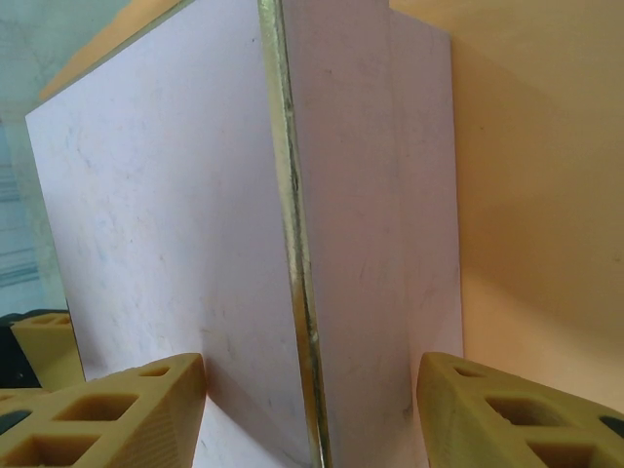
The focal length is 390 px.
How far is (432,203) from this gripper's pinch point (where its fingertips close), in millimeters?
52

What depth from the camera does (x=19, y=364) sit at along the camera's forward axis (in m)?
0.195

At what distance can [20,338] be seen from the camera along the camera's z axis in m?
0.193

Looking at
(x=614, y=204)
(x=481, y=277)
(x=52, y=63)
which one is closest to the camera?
(x=614, y=204)

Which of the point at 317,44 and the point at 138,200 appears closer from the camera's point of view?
the point at 317,44

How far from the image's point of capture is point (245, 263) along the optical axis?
0.076 metres

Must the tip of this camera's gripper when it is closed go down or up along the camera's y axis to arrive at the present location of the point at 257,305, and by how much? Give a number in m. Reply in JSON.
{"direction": "up", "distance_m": 0.019}

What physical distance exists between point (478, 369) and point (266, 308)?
0.154 ft

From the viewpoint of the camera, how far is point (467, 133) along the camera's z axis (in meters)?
0.107

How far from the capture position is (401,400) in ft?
0.293

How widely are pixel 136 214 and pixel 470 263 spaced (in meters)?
0.097

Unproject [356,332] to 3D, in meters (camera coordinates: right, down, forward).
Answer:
(0.009, 0.020, 0.075)

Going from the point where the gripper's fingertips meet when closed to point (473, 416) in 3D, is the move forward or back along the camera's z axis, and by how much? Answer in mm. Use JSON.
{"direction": "back", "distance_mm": 30}

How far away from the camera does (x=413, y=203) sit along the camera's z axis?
0.093 meters

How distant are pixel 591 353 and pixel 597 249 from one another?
1.09 inches

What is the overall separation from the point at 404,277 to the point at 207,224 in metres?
0.046

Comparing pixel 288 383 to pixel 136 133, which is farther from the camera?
pixel 136 133

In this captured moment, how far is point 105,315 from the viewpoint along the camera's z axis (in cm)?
13.7

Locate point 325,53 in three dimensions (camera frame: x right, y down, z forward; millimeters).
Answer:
(3, -30, 65)

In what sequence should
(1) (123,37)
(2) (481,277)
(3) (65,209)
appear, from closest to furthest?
1. (2) (481,277)
2. (3) (65,209)
3. (1) (123,37)

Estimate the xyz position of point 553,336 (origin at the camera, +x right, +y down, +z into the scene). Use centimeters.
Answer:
(6.6, 2.8, 10.3)

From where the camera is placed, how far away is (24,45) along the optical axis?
0.358 m

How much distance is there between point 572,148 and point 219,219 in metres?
0.085

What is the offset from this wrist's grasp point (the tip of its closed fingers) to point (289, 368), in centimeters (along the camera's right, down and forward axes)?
(-0.5, -0.8, -2.0)

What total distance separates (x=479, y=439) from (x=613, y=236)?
62mm

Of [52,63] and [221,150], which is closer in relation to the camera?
[221,150]

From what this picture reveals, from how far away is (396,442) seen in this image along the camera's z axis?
89 mm
